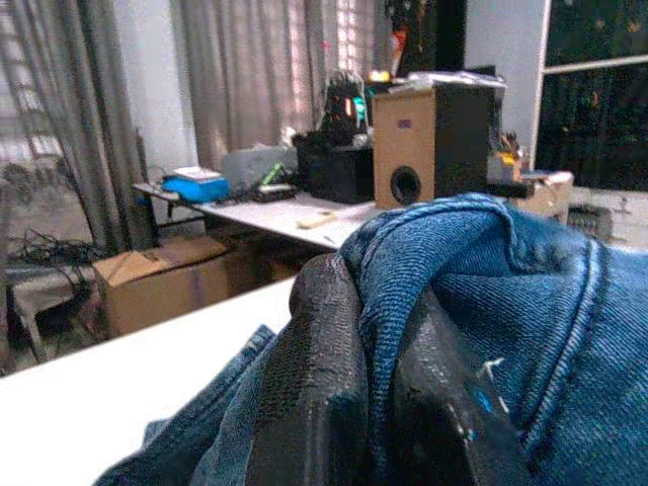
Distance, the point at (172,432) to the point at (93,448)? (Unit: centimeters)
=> 33.1 centimeters
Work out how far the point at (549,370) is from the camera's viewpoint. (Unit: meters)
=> 0.076 meters
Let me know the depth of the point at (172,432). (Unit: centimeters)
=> 12.9 centimeters
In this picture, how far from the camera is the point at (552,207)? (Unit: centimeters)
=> 138.2 centimeters
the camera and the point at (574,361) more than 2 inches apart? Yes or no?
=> yes
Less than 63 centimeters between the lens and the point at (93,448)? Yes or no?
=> yes
